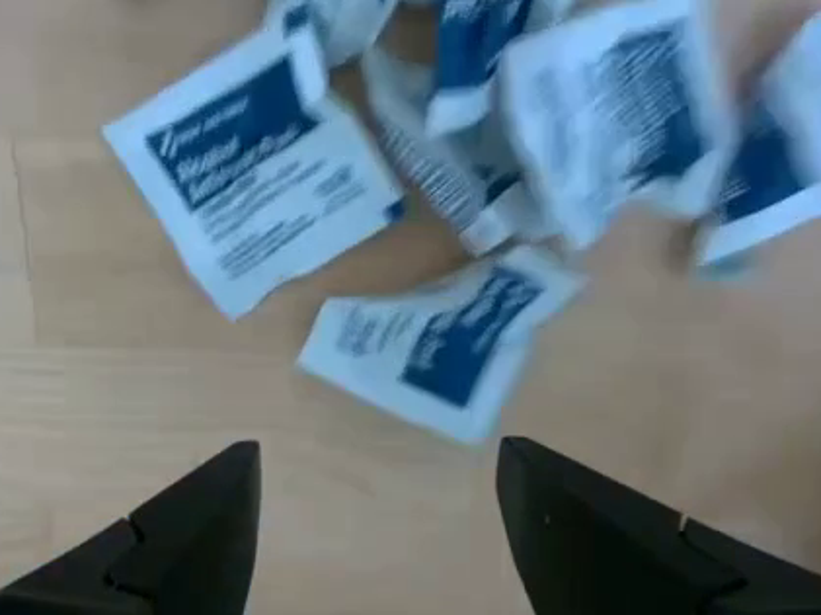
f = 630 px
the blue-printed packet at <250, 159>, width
approx. 4.6 cm
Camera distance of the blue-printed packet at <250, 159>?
approx. 13.1 cm
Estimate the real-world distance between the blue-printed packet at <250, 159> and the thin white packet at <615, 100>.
approx. 7.3 cm
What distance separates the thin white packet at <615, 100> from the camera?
approx. 12.3 cm
